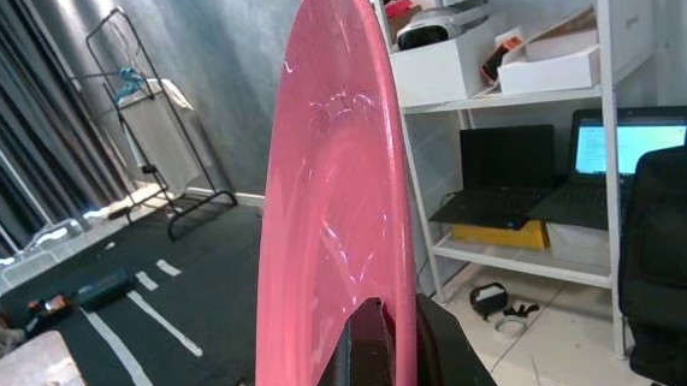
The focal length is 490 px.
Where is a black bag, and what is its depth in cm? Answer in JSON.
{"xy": [671, 245], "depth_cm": 87.0}
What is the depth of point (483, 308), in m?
1.328
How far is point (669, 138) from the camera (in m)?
1.020
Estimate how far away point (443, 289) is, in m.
1.494
